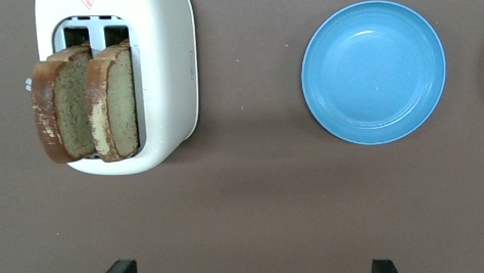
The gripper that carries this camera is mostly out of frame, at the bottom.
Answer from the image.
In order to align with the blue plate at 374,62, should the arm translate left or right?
I'd say right.
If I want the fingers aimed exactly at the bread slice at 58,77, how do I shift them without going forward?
About 18.8 centimeters left and 8.2 centimeters up.
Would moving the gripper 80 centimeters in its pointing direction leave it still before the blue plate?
No
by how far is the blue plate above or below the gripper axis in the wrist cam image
The blue plate is 10.4 centimeters up.
